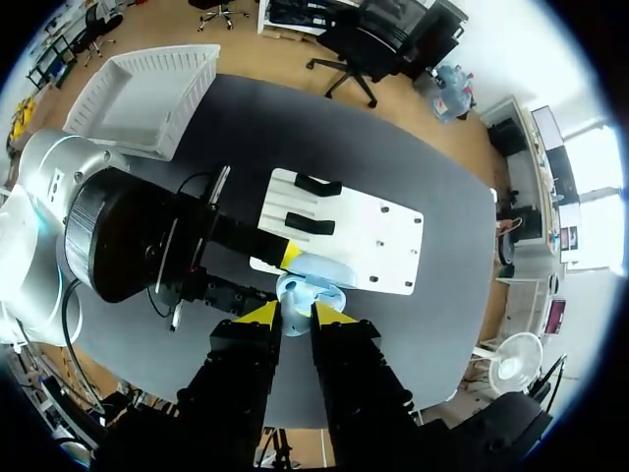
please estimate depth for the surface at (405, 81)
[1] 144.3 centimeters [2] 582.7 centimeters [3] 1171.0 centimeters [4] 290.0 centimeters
[1]
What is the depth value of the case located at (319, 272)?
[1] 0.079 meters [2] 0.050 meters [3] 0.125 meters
[3]
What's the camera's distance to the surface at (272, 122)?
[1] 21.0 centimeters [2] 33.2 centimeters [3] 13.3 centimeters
[2]
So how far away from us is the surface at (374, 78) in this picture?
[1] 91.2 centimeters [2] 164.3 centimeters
[1]
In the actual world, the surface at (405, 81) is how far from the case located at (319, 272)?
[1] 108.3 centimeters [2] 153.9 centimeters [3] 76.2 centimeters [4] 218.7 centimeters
[4]
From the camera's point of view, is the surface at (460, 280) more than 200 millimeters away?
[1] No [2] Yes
[2]
